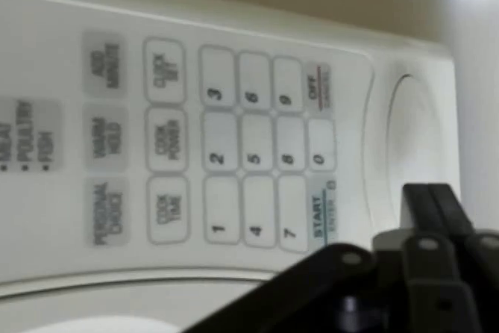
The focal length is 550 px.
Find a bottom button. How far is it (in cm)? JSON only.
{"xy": [292, 188], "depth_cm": 17.5}
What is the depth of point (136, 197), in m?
0.14
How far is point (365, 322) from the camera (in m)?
0.12
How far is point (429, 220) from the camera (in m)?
0.14
